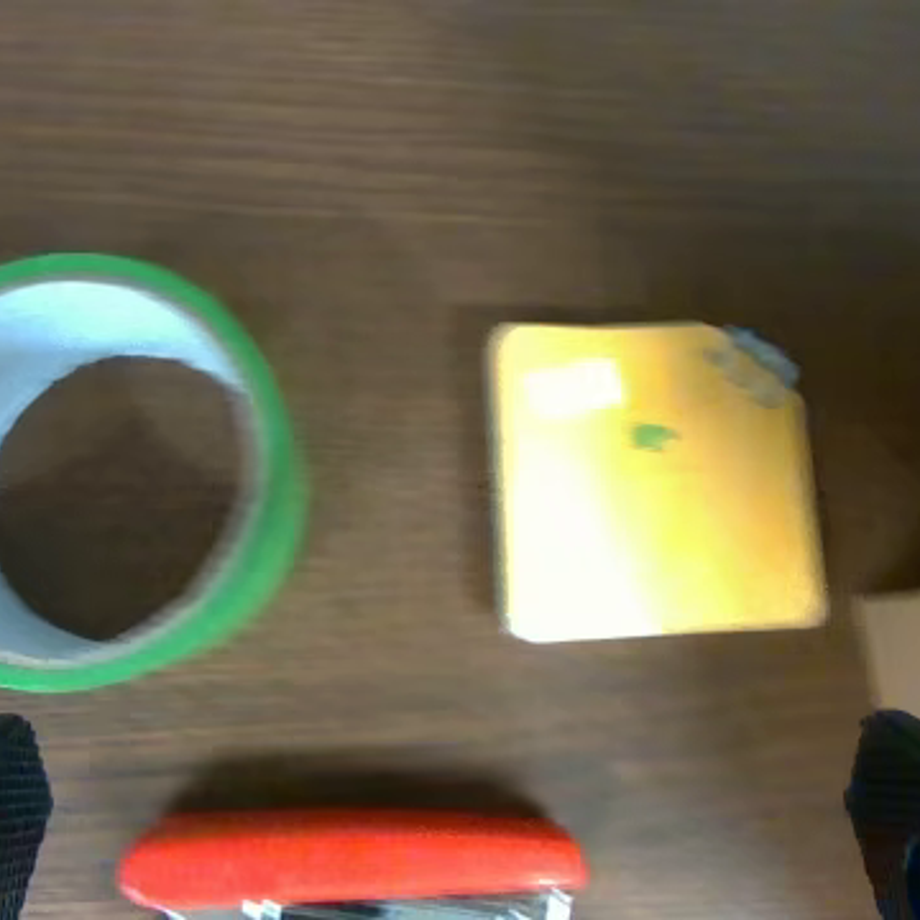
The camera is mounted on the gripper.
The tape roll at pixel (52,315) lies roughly 15 centimetres from the fingertips.
